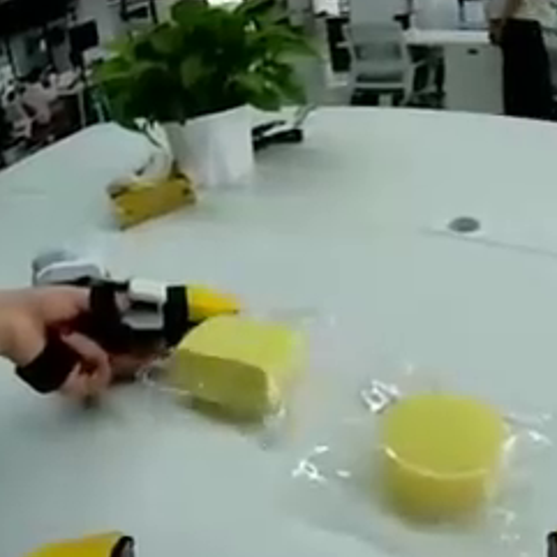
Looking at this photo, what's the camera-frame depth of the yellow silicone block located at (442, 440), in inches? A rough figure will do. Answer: In this image, the depth of the yellow silicone block located at (442, 440) is roughly 11 in.
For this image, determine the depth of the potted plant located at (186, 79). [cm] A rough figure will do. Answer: Relative to the camera, the potted plant located at (186, 79) sits at a depth of 59 cm.
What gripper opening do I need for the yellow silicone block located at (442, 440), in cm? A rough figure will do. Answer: From the image, the width of the yellow silicone block located at (442, 440) is estimated at 7 cm.
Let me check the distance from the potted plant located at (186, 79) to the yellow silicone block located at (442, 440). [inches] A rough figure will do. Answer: The direct distance between the potted plant located at (186, 79) and the yellow silicone block located at (442, 440) works out to 23 in.
